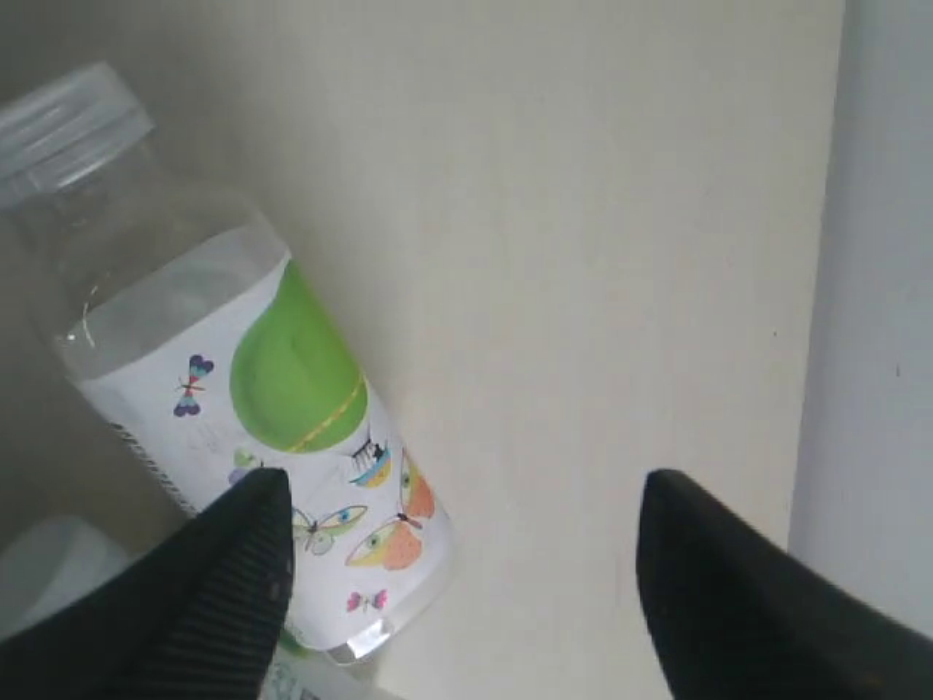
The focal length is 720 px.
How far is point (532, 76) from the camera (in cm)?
29.2
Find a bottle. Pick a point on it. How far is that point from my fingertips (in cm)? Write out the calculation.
Where the fingertips would meet: pixel (473, 524), depth: about 12.0 cm
Bottle: pixel (180, 317), depth: about 17.5 cm
Forward = object depth - fingertip depth = 17.5 - 12.0 = 5.5 cm
Right of the fingertips: about -7.0 cm
Down from the fingertips: about -3.5 cm
Total distance = sqrt(forward^2 + right^2 + down^2) = sqrt(5.5^2 + (-7.0)^2 + (-3.5)^2) = 9.6 cm
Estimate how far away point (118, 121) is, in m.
0.18
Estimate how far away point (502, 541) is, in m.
0.35
